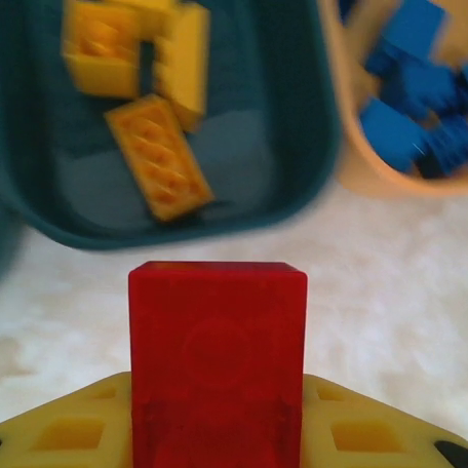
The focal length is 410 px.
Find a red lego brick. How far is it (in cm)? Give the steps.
Location: (218, 327)
Edge pixels: (132, 377), (302, 377)
Size in pixels = 302 - 132 = 170 px
Actual size ≈ 2.9 cm
Depth = focal length * actual size / size in pixels = 410 * 2.9 / 170 = 7.0 cm
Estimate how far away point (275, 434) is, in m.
0.07
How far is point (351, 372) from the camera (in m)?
0.26
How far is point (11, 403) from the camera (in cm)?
22.7
